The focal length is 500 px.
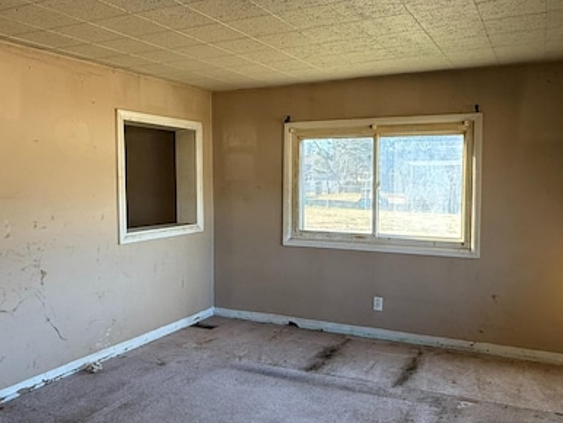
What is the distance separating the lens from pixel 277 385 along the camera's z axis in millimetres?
3621

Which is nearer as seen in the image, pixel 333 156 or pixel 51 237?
pixel 51 237

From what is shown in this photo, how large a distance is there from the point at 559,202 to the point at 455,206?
0.82 metres

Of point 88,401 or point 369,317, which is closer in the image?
point 88,401

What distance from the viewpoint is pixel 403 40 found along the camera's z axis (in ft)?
10.8

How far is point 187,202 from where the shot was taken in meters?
5.30

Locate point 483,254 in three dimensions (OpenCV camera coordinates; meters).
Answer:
(1.73, 0.37, 4.17)

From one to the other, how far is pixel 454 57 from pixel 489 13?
3.35ft

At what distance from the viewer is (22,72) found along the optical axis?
11.7ft

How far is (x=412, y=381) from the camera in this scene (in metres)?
3.65

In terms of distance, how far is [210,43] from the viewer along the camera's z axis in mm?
3404

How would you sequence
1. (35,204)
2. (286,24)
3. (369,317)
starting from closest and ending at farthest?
(286,24) < (35,204) < (369,317)

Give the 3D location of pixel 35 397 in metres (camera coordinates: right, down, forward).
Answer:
(-1.69, 1.28, 3.52)

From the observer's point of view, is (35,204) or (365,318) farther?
(365,318)

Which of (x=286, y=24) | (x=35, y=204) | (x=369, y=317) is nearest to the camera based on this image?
(x=286, y=24)

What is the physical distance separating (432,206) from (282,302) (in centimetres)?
182

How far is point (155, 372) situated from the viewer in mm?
3915

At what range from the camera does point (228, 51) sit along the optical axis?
3.63 m

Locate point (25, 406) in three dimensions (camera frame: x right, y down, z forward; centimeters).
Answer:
(-170, 129, 339)

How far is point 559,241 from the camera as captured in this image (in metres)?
3.90

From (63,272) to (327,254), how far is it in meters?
2.35

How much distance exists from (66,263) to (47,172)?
0.71 meters

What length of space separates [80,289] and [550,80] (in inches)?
161
